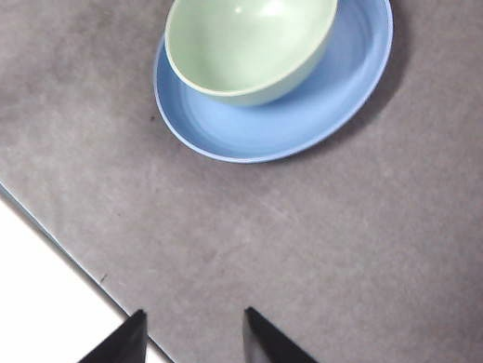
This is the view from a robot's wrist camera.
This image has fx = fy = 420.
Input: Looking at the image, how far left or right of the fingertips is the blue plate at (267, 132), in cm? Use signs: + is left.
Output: -6.2
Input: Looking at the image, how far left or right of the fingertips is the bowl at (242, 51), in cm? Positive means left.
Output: -4.5
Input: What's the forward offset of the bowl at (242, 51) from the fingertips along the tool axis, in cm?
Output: 31.2
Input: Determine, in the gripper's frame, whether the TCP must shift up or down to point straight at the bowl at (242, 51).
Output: up
